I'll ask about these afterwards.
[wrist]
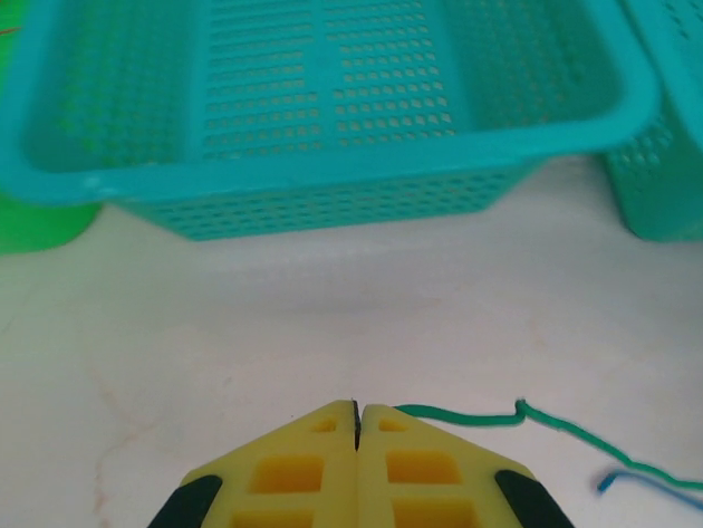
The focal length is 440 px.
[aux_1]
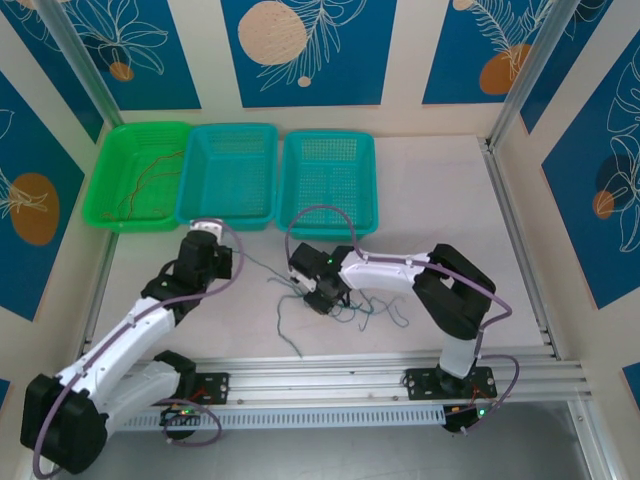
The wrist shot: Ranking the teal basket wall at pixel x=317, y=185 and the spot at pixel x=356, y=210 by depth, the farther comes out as the spot at pixel x=356, y=210.
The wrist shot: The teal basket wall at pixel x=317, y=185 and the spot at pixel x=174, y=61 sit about 8.5 inches from each other.
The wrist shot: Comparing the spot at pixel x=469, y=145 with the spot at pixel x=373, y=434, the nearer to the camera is the spot at pixel x=373, y=434.
